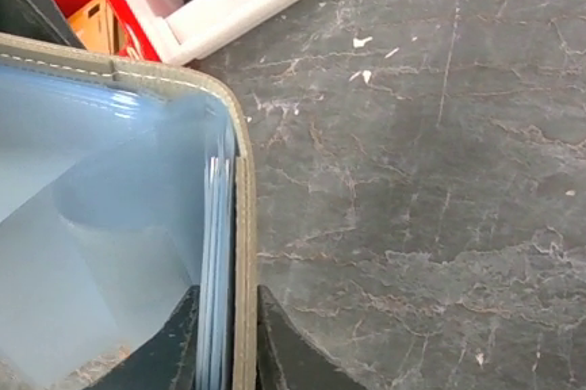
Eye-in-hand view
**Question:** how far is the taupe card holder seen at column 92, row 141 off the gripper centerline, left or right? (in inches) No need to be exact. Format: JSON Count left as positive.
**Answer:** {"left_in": 1}

